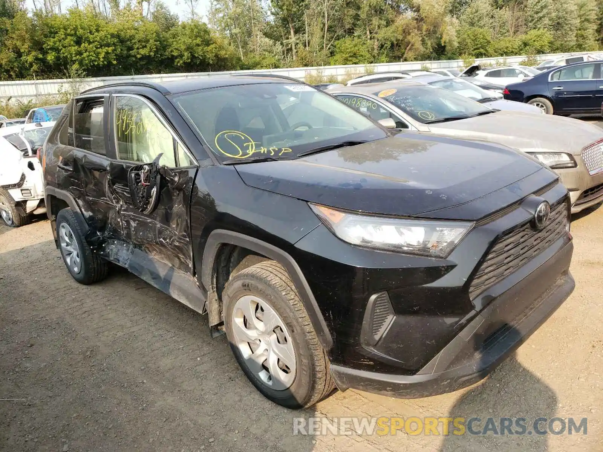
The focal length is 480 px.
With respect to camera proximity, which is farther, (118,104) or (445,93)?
(445,93)

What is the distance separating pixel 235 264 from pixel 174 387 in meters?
0.89

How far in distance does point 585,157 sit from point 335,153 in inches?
126

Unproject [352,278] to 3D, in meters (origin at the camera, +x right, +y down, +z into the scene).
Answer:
(0.23, 0.24, 2.17)

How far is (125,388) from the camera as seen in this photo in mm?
3119

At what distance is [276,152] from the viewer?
3.08 meters

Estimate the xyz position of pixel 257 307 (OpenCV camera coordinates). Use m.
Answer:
(-0.25, 0.47, 2.75)

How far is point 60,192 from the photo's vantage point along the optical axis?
4.71m

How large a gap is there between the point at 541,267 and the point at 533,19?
6063 cm

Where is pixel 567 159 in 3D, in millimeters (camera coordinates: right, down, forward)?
(2680, -672, 4855)

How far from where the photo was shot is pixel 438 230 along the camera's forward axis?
86.0 inches

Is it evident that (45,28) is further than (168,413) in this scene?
Yes

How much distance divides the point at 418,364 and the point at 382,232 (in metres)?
0.63

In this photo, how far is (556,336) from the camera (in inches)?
126

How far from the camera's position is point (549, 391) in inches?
107

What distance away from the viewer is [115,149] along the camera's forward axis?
3.79 meters

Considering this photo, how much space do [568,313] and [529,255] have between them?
1291mm

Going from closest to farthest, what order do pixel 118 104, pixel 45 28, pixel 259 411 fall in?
pixel 259 411
pixel 118 104
pixel 45 28

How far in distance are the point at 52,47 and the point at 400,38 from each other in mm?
31891

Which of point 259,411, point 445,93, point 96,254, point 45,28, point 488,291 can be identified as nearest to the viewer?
point 488,291

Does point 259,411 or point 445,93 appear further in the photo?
point 445,93

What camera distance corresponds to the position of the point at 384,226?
87.0 inches

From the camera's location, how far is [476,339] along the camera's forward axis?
2.26 metres
